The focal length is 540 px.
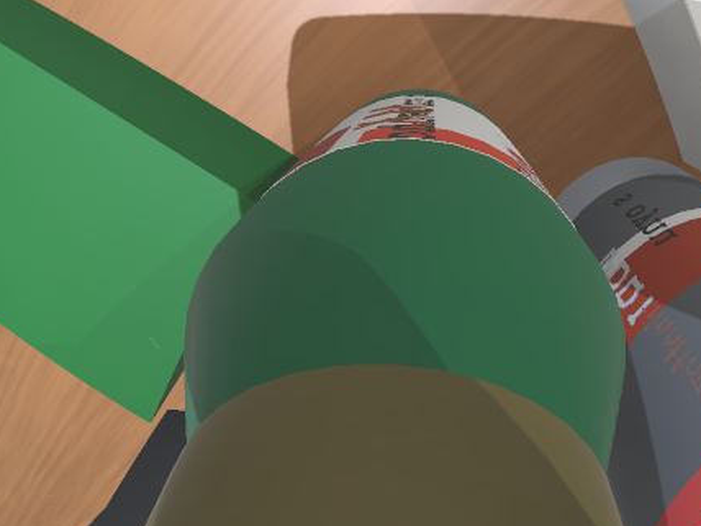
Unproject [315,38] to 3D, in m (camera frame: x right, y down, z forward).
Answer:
(-0.008, -0.045, 0.103)

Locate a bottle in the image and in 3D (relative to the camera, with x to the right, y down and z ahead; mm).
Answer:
(393, 467), at (2, 8, 20)

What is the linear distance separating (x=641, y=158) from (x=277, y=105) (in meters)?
0.08

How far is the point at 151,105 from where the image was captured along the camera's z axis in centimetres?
9.3

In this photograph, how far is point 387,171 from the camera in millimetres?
40

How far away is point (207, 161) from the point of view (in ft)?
0.28

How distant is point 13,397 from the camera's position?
157 mm

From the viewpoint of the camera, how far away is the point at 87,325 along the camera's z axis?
9.9 cm

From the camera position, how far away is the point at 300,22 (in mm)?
102

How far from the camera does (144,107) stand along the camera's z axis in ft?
0.30

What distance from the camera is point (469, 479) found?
0.02 meters

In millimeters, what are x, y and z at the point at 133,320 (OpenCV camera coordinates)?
(-42, 10, 97)
